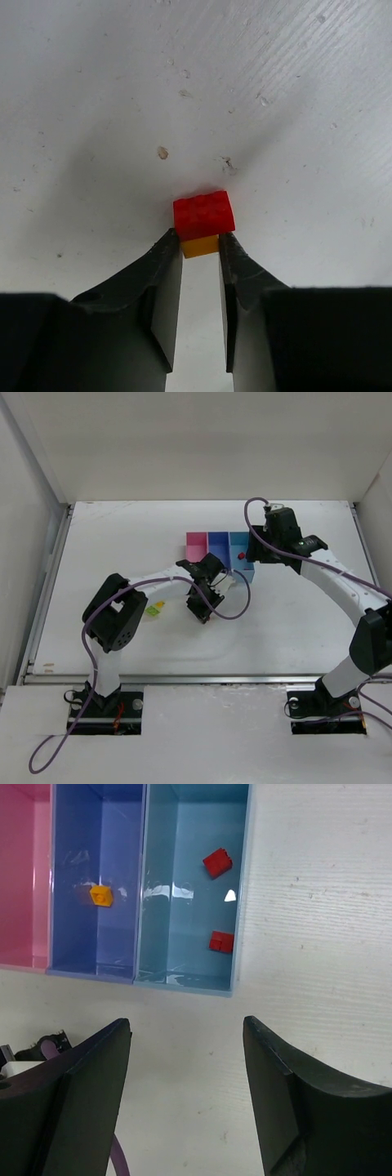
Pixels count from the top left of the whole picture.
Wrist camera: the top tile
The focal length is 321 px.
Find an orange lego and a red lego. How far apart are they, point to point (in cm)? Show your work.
Orange lego: at (200, 245), depth ≈ 13.4 cm
Red lego: at (204, 214), depth ≈ 12.9 cm
Difference in the image plane ≈ 1.3 cm
Depth difference = 13.4 - 12.9 = 0.5 cm
Distance = √(difference in the image plane² + depth difference²) = √(1.3² + 0.5²) = 1.4 cm
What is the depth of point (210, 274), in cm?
17.0
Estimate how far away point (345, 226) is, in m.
0.164
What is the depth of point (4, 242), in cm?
13.7
